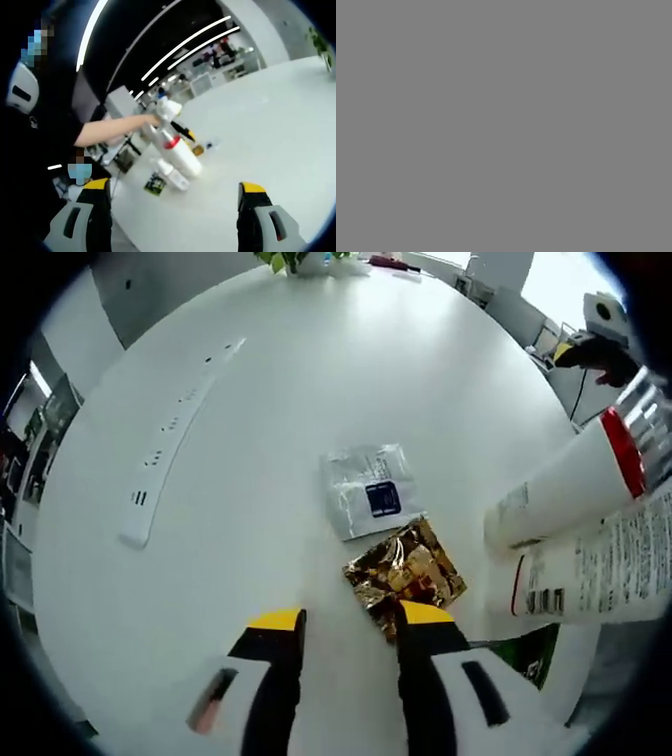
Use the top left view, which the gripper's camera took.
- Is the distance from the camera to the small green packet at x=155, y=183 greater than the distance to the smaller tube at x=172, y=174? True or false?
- true
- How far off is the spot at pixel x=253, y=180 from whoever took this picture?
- Close to 16.8cm.
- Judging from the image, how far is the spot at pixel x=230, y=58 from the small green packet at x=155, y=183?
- They're about 364.9cm apart.
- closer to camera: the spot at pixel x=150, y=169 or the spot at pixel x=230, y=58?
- The spot at pixel x=150, y=169, I think.
